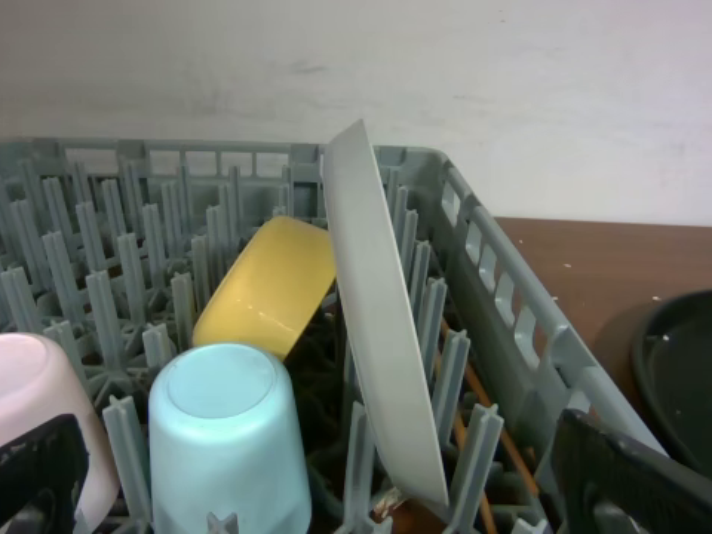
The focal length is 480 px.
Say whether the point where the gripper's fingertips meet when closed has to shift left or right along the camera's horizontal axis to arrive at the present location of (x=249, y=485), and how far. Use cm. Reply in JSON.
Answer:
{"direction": "left", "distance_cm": 3.3}

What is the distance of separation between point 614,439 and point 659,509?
0.040ft

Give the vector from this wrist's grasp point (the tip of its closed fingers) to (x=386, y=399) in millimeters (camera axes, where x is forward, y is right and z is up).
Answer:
(60, 17, -8)

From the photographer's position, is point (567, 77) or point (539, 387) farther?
point (567, 77)

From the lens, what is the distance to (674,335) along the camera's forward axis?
1.390ft

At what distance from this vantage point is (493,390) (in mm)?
322

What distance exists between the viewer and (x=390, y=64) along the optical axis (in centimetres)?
55.1

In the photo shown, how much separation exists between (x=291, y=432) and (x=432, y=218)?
0.366 metres

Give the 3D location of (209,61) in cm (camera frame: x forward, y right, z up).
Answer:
(54.4, -16.9, 23.7)

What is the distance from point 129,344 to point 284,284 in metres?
0.162

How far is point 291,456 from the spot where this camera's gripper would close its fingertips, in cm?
11.0

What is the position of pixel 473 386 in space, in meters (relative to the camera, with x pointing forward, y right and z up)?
(0.321, 0.077, -0.078)

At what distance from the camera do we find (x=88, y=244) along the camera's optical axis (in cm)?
38.7

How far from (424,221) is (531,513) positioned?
1.109 ft

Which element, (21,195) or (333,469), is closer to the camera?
(333,469)

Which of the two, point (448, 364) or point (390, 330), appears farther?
point (448, 364)

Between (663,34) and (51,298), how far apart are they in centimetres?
66.7

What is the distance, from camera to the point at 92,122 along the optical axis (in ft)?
1.877

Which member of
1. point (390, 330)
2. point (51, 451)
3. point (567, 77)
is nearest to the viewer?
point (51, 451)

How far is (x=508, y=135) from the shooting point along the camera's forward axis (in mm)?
593

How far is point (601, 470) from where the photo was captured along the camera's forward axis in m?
0.083

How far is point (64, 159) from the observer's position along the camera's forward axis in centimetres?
51.0

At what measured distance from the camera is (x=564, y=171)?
617mm

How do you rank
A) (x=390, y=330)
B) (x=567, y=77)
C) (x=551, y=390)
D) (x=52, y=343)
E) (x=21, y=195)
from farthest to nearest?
(x=567, y=77), (x=21, y=195), (x=551, y=390), (x=52, y=343), (x=390, y=330)

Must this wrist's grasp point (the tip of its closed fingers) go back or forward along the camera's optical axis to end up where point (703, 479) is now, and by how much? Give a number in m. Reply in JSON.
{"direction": "back", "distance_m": 0.025}

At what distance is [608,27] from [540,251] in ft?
0.829

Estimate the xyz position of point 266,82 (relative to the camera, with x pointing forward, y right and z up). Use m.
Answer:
(0.556, -0.105, 0.216)
